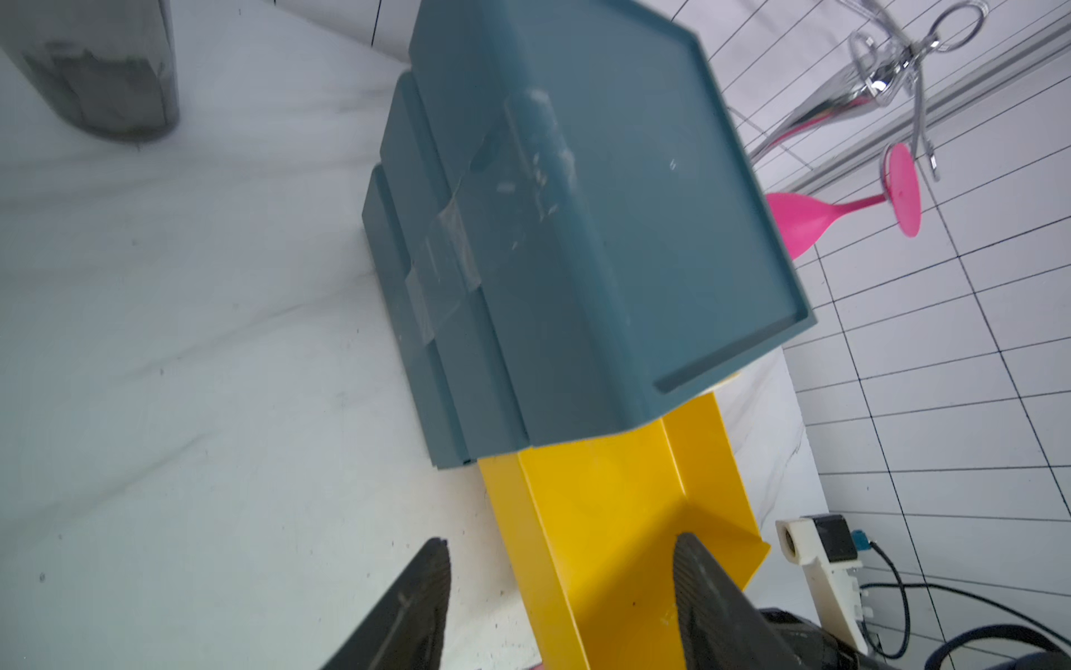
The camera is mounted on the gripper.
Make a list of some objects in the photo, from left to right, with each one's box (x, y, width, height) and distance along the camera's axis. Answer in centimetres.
- blue-gray plastic bin: [365, 0, 449, 467]; 13.2 cm
- yellow plastic bin: [479, 394, 291, 276]; 27.3 cm
- metal corkscrew: [749, 0, 240, 180]; 33.1 cm

